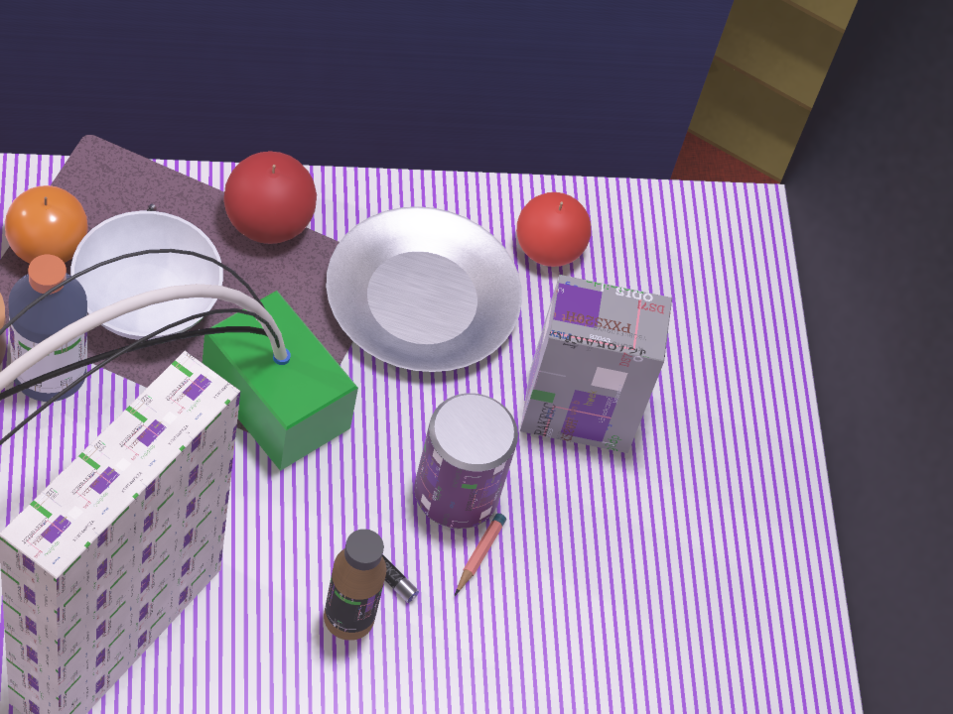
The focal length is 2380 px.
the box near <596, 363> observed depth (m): 2.0
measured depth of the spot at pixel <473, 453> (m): 1.9
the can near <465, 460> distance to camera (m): 1.9
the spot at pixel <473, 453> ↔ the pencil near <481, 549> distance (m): 0.1
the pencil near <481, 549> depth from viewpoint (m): 2.0
